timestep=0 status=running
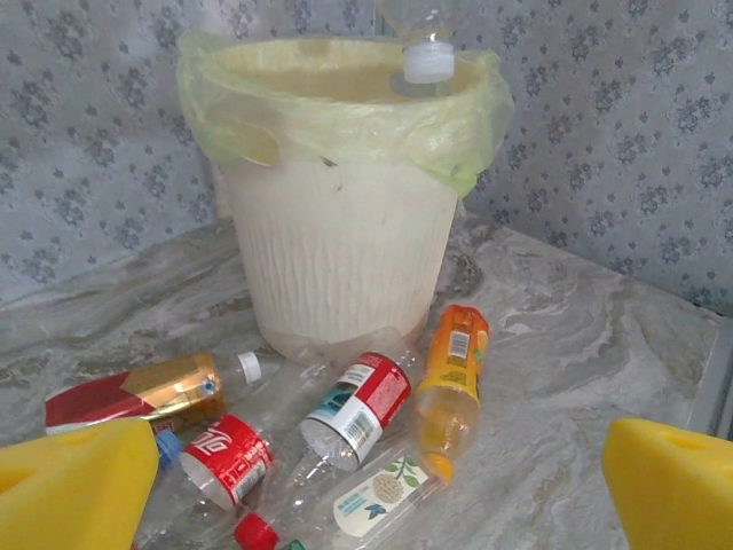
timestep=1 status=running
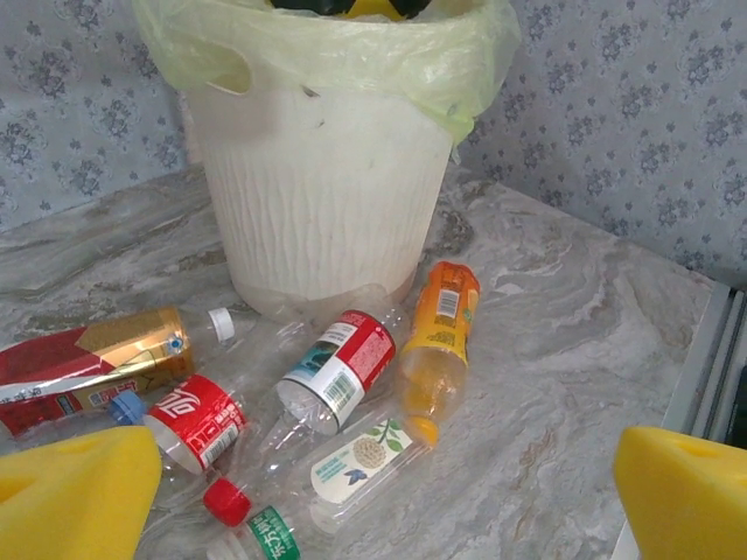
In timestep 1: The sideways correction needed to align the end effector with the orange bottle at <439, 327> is fifty millimetres to the right.
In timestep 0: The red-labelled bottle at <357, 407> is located three hundred six millimetres from the end effector's fingertips.
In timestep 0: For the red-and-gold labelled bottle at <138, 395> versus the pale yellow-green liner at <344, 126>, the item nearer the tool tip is the pale yellow-green liner.
